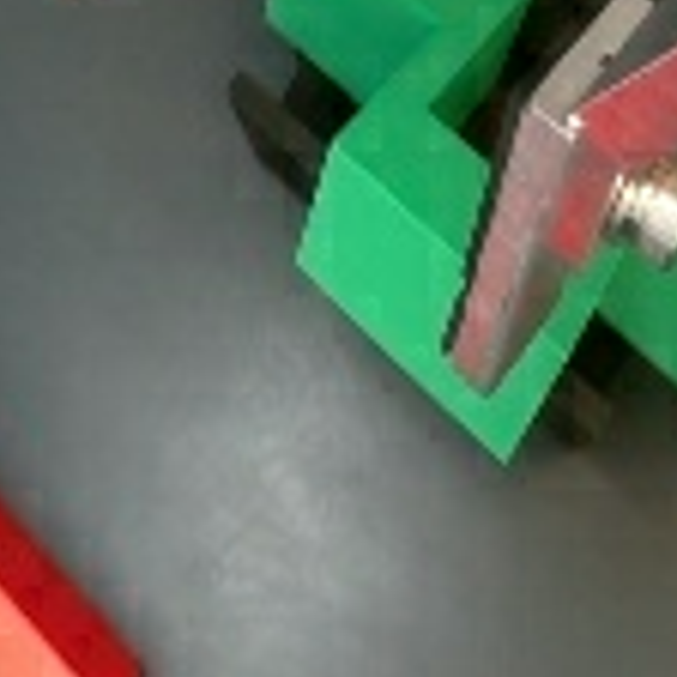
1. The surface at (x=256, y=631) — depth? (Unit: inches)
~12 in.
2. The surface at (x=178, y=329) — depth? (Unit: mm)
~307 mm.
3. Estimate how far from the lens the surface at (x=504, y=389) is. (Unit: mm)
~214 mm.
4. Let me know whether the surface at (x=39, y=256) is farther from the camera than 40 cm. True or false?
False.
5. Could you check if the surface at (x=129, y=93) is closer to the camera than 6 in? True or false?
False.
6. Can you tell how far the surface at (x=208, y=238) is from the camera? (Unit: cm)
~31 cm.
